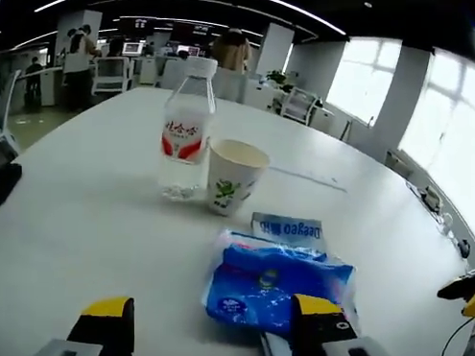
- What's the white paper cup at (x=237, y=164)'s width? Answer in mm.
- Around 55 millimetres
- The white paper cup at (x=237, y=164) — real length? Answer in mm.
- Around 89 millimetres
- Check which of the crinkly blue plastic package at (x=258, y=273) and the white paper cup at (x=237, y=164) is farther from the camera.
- The white paper cup
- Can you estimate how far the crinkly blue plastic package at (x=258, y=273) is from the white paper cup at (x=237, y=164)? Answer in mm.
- Around 109 millimetres
